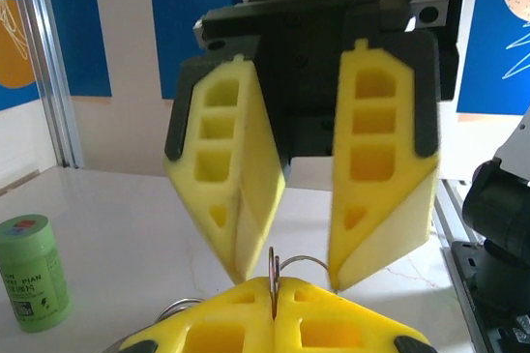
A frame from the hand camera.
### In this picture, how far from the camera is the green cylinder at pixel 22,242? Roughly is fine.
34cm.

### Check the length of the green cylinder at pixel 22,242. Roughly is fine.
12cm.

